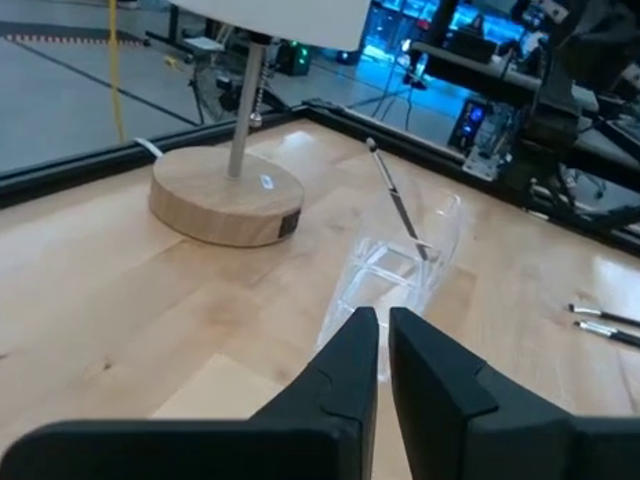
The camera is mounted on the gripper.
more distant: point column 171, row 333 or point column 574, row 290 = Point column 574, row 290
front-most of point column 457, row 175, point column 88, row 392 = Point column 88, row 392
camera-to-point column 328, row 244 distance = 435 mm
